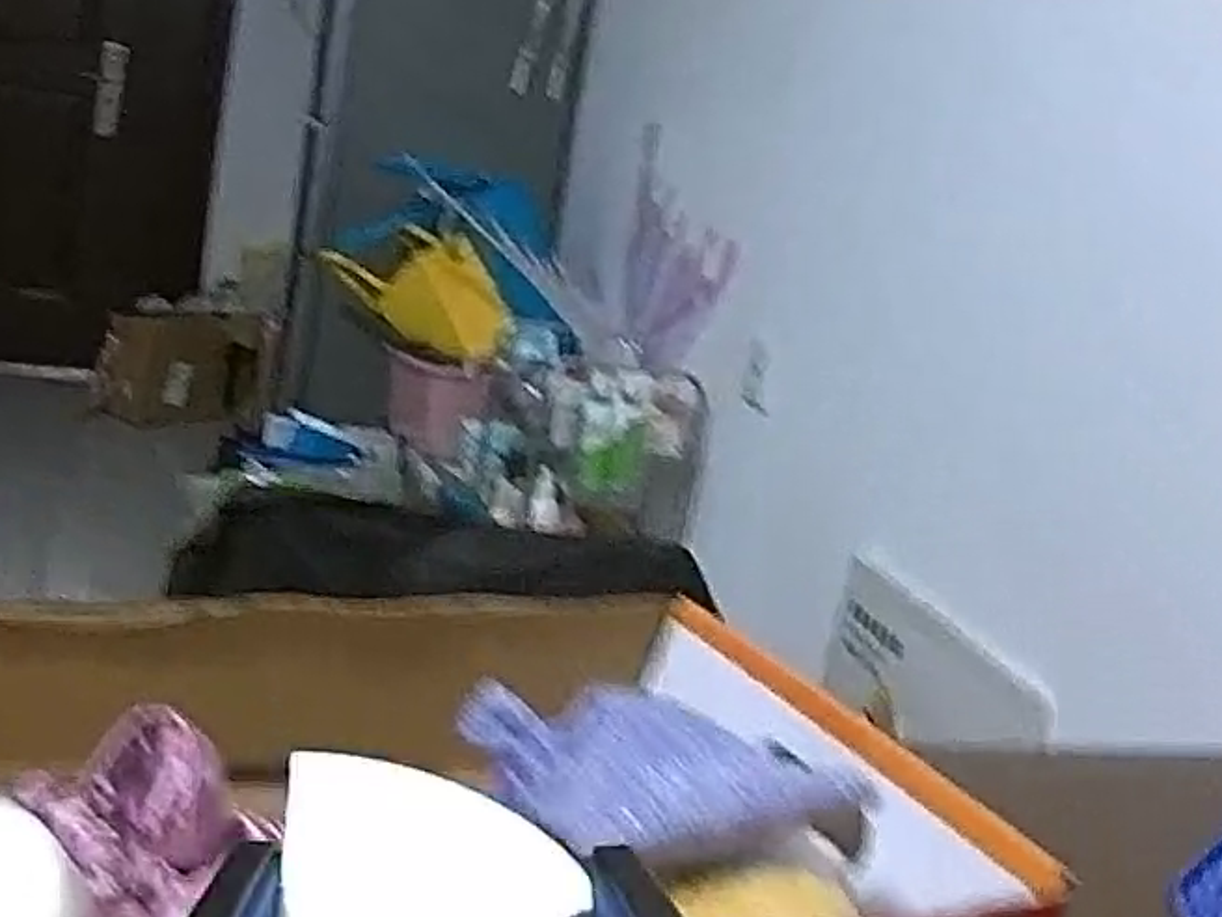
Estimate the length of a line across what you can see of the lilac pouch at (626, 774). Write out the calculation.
Physical size: about 11.3 cm
Edge pixels: (484, 759), (867, 802)
Apparent size = sqrt((867 - 484)^2 + (802 - 759)^2) = 385 px
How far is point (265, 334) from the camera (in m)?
4.170
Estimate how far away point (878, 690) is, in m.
1.429
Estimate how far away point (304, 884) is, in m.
0.142
